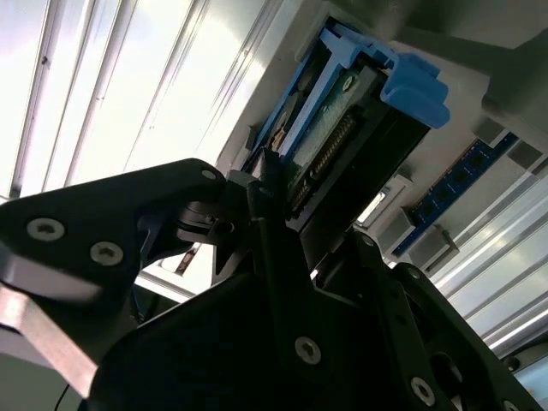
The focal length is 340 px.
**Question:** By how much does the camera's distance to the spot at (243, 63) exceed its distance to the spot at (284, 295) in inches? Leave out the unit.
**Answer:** 6.2

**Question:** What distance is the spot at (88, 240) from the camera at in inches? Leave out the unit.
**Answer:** 2.7

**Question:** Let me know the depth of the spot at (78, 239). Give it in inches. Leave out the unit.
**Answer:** 2.7

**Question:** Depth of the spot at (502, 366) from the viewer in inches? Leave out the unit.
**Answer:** 3.5

